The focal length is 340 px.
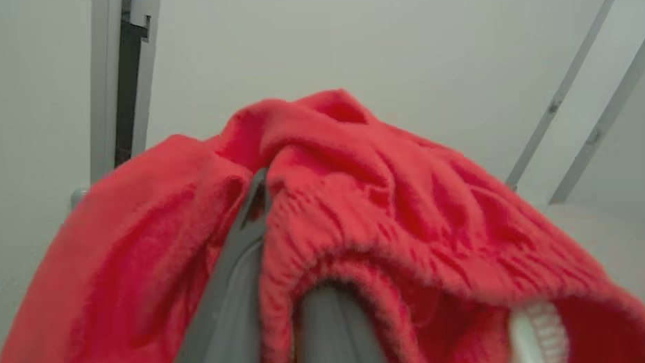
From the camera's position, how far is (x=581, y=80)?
32.60 inches

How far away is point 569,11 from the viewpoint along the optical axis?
85.1cm

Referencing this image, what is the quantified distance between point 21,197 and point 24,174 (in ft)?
0.126

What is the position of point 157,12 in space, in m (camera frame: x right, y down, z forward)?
(-0.213, -0.220, 0.406)

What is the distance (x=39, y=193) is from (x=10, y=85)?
0.161m

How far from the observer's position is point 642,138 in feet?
2.606

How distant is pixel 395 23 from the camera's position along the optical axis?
0.603m

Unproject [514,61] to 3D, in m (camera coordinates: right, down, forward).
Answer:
(0.467, -0.293, 0.857)

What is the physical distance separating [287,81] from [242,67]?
8.4 centimetres

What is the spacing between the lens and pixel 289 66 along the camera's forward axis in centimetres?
54.7

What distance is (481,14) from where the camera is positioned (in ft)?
2.292

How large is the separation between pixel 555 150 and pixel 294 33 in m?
0.747

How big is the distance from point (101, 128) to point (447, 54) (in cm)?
65.6

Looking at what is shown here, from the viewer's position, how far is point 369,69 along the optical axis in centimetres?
63.3

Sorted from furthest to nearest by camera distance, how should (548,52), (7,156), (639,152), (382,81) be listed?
(548,52) → (639,152) → (382,81) → (7,156)

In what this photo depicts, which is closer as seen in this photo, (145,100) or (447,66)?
(145,100)

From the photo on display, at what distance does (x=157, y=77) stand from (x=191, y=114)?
7.7 cm

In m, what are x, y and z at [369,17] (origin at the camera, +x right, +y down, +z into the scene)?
(0.078, -0.278, 0.569)

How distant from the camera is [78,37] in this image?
37.2 cm

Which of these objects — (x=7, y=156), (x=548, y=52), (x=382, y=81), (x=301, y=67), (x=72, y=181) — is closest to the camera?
(x=7, y=156)

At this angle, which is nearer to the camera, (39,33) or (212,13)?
(39,33)

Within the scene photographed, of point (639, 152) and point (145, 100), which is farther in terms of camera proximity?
point (639, 152)

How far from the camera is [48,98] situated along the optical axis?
0.388 meters
